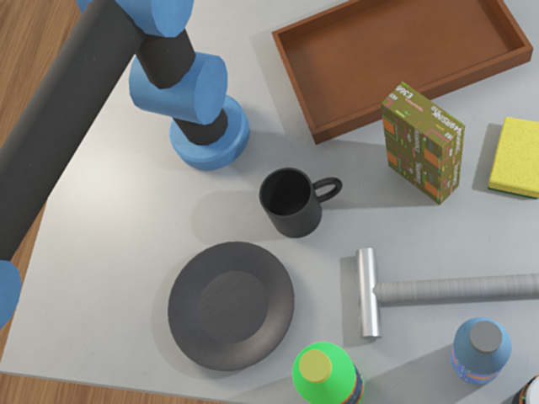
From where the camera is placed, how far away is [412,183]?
0.840 meters

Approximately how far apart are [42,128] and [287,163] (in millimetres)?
361

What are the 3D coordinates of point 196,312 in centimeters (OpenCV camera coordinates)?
(-9.7, 14.7, 83.7)

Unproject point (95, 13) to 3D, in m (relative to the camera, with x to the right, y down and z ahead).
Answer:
(-0.180, -0.195, 0.653)

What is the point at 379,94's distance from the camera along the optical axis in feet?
2.970

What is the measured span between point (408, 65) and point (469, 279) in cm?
33.4

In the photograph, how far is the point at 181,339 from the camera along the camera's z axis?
0.815 m

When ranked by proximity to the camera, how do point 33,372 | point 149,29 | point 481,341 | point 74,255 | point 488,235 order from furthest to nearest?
point 74,255 > point 33,372 > point 488,235 > point 149,29 > point 481,341

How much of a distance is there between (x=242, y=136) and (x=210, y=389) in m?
0.347

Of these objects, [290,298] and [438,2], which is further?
[438,2]

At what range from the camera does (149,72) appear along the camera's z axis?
0.757 meters

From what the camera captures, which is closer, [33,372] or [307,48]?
[33,372]

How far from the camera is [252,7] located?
3.364 feet

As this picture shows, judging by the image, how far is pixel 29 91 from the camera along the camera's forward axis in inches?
80.12

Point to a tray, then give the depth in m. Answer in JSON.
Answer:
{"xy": [391, 50], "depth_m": 0.929}

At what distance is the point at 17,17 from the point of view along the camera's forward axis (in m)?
2.182

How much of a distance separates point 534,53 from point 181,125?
19.67 inches

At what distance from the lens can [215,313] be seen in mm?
832
